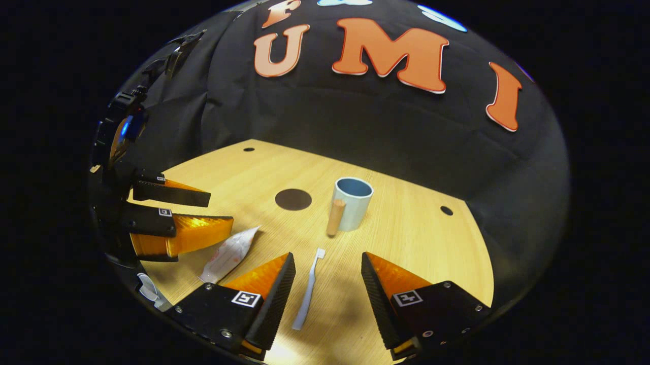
Does point (389, 170) fall at a range of less than 30 centimetres from the camera?
[A] Yes [B] No
B
How much farther into the scene does point (221, 106) lie than point (322, 291)?
[A] 9.3 centimetres [B] 20.1 centimetres [C] 43.6 centimetres [D] 4.3 centimetres
C
Give me the range from the camera to point (233, 167).
[A] 52.1 centimetres [B] 29.2 centimetres
A
Camera distance of point (327, 138)?
[A] 105.1 centimetres [B] 64.6 centimetres
B
How far does point (343, 132) lie from the point of view of this shot?
[A] 131.2 centimetres [B] 625.9 centimetres [C] 286.5 centimetres [D] 60.0 centimetres
D
What's the depth of point (253, 219) in this frame?
[A] 15.4 centimetres [B] 7.4 centimetres [C] 66.8 centimetres [D] 32.1 centimetres
D
Length of the straight line joining point (253, 219) and point (327, 138)?
[A] 142.6 centimetres [B] 47.5 centimetres [C] 247.0 centimetres [D] 82.3 centimetres
B
